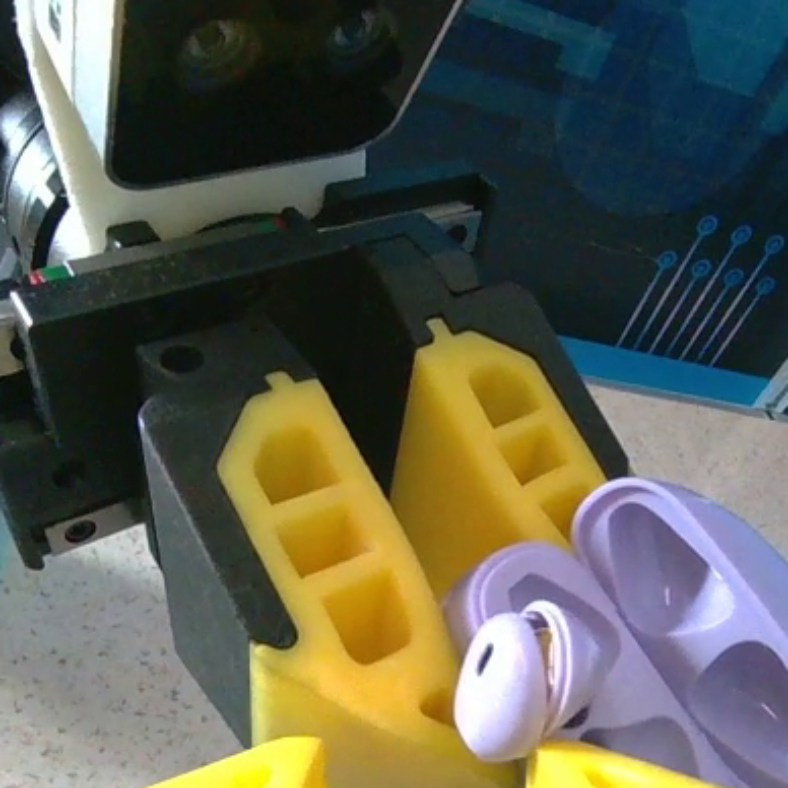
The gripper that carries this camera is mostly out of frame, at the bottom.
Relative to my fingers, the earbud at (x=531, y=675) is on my right.
